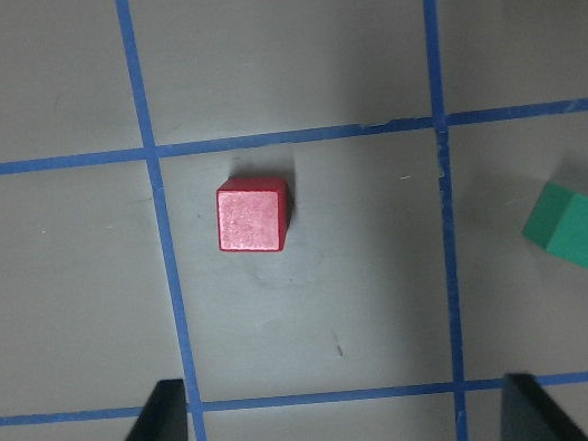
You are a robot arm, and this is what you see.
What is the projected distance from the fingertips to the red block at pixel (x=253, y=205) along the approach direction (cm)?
22.8 centimeters
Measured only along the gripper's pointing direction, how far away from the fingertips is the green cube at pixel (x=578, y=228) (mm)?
224 millimeters
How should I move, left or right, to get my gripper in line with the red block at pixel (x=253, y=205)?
Left
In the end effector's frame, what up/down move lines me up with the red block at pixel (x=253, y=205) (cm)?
2.9 centimeters up
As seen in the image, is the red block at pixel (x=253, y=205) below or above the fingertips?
Above
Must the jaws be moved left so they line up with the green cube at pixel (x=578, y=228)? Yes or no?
No
